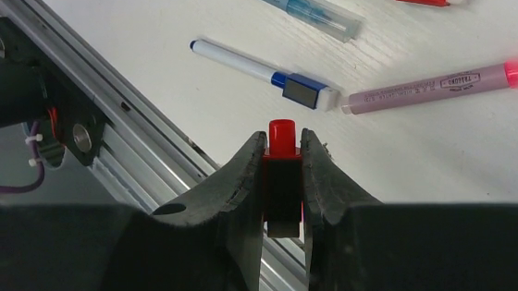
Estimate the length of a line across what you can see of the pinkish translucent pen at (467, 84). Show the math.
Physical size: about 1.1 cm
Endpoints: (465, 71), (469, 95)
Apparent size = sqrt((469 - 465)^2 + (95 - 71)^2) = 24 px
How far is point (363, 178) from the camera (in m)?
0.210
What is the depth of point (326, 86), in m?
0.209
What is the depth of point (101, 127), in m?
0.347
